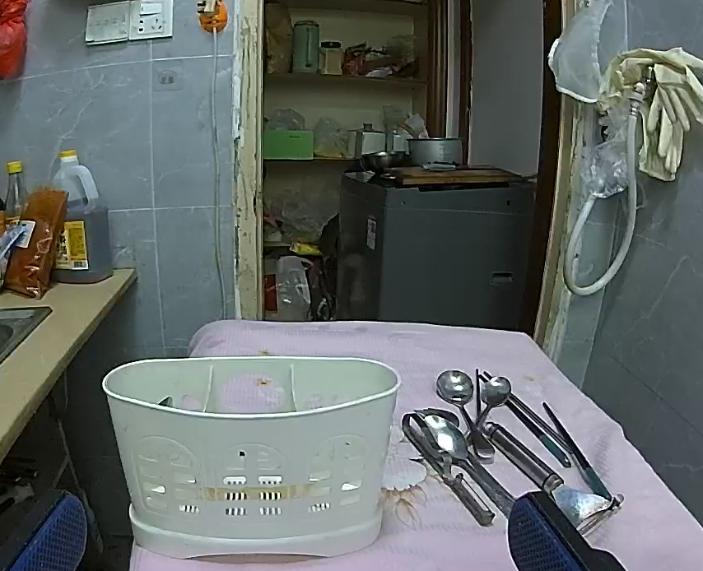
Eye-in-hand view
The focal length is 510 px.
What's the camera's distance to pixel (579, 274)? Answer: Maybe 110.8 cm.
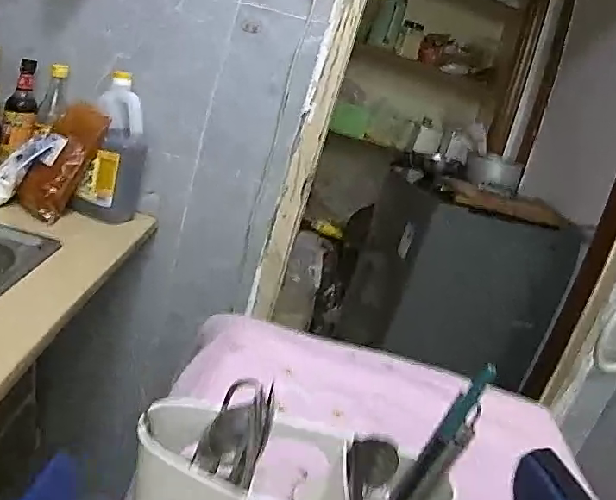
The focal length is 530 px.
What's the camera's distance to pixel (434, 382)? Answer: Maybe 65.1 cm.
